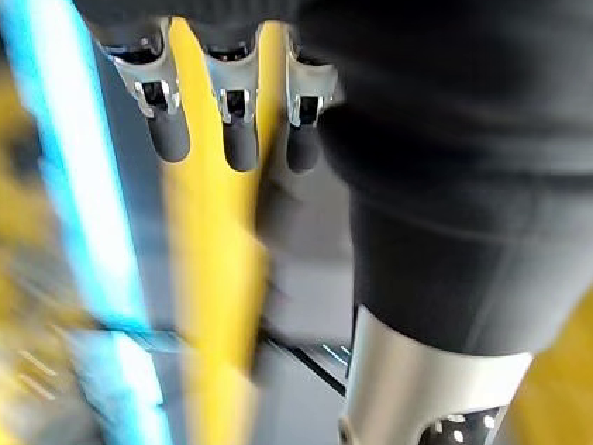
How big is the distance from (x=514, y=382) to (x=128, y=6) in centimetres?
10.2

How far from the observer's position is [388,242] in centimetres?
7.1

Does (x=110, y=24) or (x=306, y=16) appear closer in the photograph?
(x=306, y=16)

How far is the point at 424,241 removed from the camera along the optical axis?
6.6 centimetres

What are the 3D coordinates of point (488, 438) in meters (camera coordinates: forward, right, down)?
(0.089, 0.042, 0.047)

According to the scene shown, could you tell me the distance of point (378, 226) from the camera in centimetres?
7.0

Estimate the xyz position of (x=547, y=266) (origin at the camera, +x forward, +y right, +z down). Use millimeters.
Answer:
(61, 36, 6)

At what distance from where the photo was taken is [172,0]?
8.0cm

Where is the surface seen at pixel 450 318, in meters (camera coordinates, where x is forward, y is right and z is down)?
(0.070, 0.026, 0.016)

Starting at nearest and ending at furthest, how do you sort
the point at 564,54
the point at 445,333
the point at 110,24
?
the point at 564,54 < the point at 445,333 < the point at 110,24

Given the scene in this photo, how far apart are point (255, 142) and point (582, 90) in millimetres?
134

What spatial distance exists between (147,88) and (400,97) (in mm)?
108

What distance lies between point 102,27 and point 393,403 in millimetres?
102

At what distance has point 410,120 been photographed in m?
0.060

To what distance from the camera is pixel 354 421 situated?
0.103 metres

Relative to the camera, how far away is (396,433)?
0.093 m

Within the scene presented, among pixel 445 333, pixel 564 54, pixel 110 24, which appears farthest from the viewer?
pixel 110 24

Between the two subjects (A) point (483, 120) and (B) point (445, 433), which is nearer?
(A) point (483, 120)

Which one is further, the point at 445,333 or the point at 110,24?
the point at 110,24

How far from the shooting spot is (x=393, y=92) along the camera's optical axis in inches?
2.33

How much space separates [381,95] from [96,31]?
0.073 m

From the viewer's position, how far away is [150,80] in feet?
0.461
